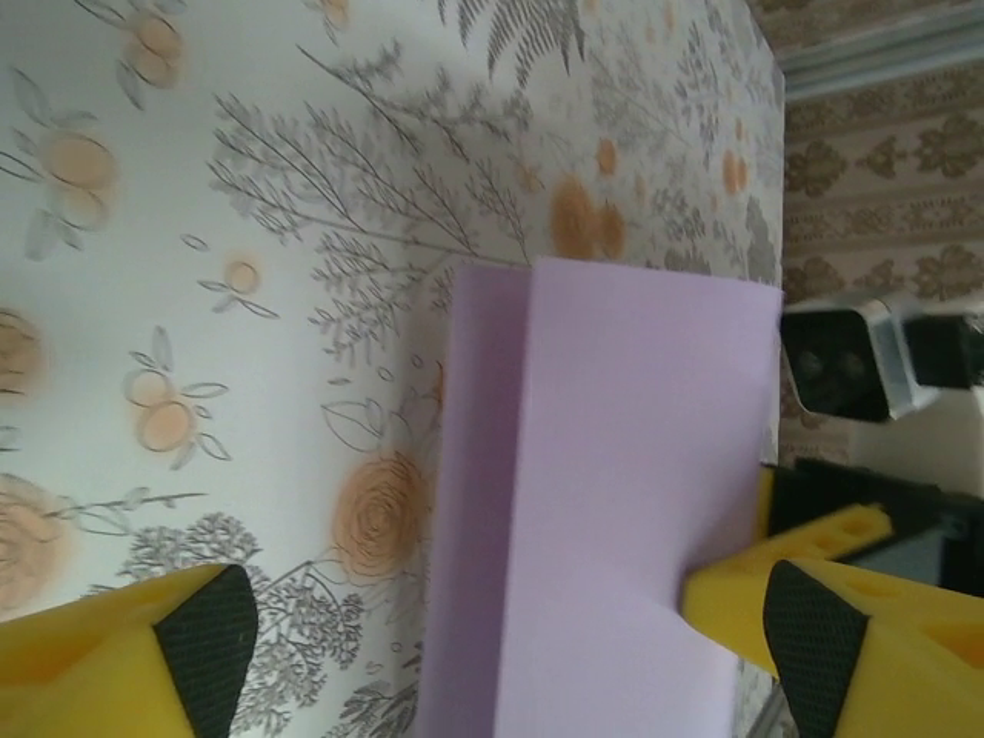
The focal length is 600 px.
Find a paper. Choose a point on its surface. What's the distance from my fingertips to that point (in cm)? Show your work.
Where the fingertips would meet: at (508, 589), depth ≈ 9.4 cm
Paper: at (648, 388), depth ≈ 16.1 cm
Forward = object depth − fingertip depth = 16.1 − 9.4 = 6.7 cm
Right of the fingertips ≈ 3.9 cm
Down from the fingertips ≈ -2.9 cm
Distance = √(forward² + right² + down²) = √(6.7² + 3.9² + (-2.9)²) = 8.3 cm
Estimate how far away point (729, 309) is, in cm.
17.0
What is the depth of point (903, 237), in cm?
66.3
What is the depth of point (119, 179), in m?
0.133
